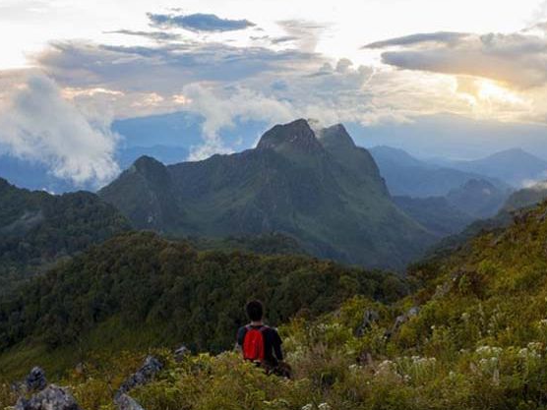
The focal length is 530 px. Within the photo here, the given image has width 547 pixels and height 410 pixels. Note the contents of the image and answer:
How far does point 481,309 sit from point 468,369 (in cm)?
473

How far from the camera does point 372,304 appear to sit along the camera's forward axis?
24737mm

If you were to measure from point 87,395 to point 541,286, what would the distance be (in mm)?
12195

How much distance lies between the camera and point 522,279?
16.0 m

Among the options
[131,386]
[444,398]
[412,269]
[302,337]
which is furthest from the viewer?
[412,269]

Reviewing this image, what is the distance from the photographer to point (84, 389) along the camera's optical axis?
12062mm

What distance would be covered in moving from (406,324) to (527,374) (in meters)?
8.31

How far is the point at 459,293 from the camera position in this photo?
1822 cm

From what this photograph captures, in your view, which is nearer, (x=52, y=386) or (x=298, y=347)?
(x=52, y=386)

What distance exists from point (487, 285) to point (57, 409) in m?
14.0

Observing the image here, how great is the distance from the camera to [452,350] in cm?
1217

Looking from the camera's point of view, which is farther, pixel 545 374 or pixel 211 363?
pixel 211 363

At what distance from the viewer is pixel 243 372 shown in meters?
9.44

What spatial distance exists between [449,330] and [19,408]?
9.84 metres

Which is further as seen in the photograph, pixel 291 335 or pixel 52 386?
pixel 291 335

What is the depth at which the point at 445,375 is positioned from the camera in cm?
940

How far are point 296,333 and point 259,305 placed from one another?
504 cm

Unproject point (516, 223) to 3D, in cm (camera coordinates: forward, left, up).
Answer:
(2479, -1151, -89)

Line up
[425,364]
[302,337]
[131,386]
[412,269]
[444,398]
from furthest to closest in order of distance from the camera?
1. [412,269]
2. [302,337]
3. [131,386]
4. [425,364]
5. [444,398]

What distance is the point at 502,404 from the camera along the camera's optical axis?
764 centimetres

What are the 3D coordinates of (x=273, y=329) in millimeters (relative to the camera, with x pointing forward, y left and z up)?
(12356, -15, -2908)

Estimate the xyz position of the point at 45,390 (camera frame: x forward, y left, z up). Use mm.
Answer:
(8628, 3651, -2986)

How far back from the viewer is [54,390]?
339 inches
